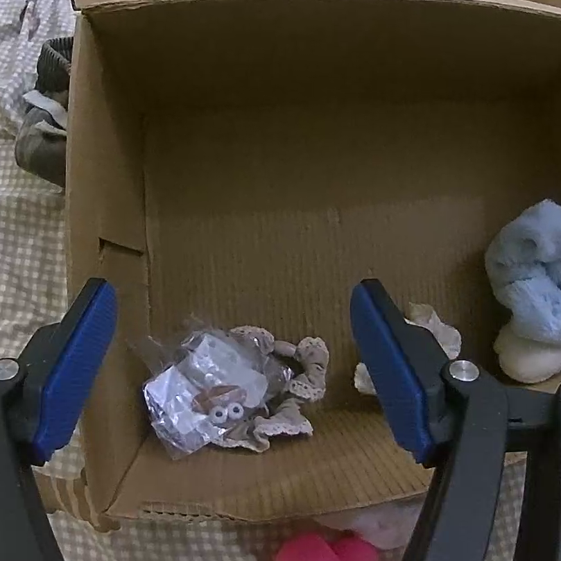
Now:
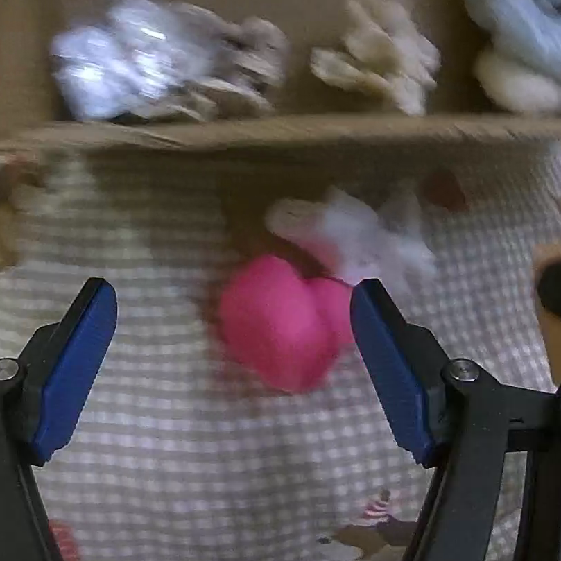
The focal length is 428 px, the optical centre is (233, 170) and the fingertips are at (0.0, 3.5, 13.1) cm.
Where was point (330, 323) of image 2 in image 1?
out of view
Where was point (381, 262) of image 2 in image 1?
[398, 531]
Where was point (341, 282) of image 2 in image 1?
[366, 542]
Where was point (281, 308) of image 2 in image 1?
out of view
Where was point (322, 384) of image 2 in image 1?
out of view
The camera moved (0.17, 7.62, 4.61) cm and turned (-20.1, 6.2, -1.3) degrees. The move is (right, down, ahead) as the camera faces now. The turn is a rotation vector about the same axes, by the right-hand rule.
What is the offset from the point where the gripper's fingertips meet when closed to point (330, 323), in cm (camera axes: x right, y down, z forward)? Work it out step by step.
Same point in image 1: out of view, so can't triangulate
Depth ≈ 12.6 cm
Right of the camera ≈ 3.1 cm
Down from the camera ≈ 4.8 cm
Offset = (right, down, depth) - fingertips = (3.1, 4.8, 12.6) - (0.0, 3.5, 13.1) = (3.1, 1.3, -0.5) cm
Between the fingers? maybe
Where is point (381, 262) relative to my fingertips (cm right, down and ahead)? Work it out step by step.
Same point in image 1: (398, 531)
Lens distortion: too large to triangulate
Depth ≈ 14.1 cm
Right of the camera ≈ 5.2 cm
Down from the camera ≈ 3.2 cm
Offset = (right, down, depth) - fingertips = (5.2, 3.2, 14.1) - (0.0, 3.5, 13.1) = (5.2, -0.3, 1.0) cm
Between the fingers? no
